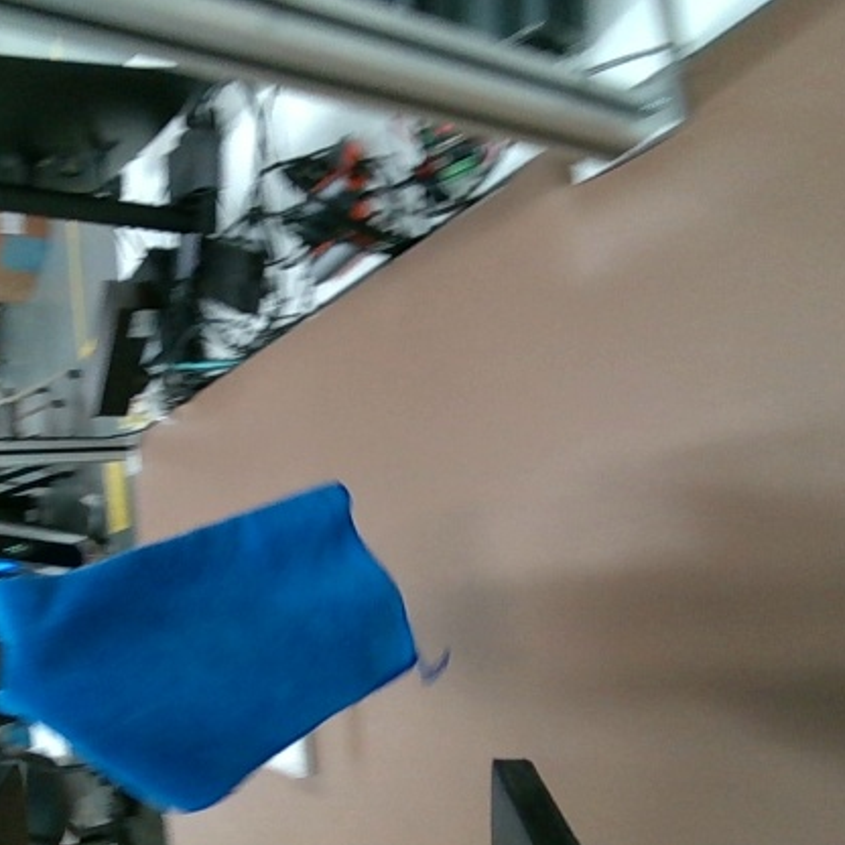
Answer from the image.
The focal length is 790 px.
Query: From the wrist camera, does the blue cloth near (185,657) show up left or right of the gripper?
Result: Left
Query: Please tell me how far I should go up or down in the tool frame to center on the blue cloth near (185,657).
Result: Down 0.055 meters
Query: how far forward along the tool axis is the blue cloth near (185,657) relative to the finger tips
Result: 0.239 meters
